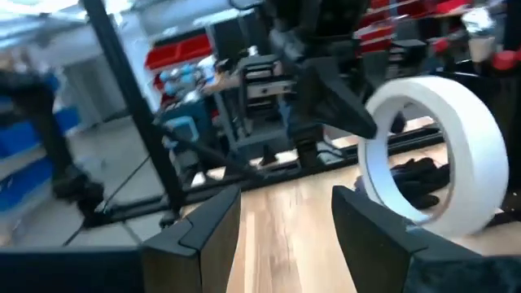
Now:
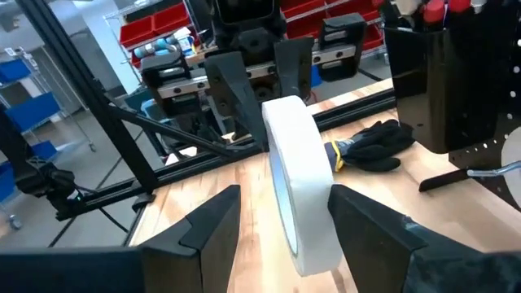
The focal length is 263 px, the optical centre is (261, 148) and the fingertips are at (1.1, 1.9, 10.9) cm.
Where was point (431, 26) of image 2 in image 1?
[499, 73]
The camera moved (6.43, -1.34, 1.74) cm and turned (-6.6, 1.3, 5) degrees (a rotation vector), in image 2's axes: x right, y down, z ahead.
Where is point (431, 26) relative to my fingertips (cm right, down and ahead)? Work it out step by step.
Same point in image 1: (499, 73)
Lens distortion: small
Without the rotation = (499, 73) rotated by (6.6, -1.3, -5) degrees = (490, 20)
Shift in x = 490 - 431 = 59 px
Pixels from centre = 490 - 261 = 229 px
Depth = (focal length · move right - pixels from centre · move ahead) / shift = (263 · 6.43 - 229 · 1.74) / 59 = (1691.09 - 398.46) / 59 = 1292.63 / 59 = 21.9 cm
Right of the camera ≈ 14.3 cm
Down from the camera ≈ -10.3 cm
From the fingertips = (right, down, depth) - fingertips = (14.3, -10.3, 21.9) - (1.1, 1.9, 10.9) = (13.2, -12.2, 11.0) cm
Between the fingers? no
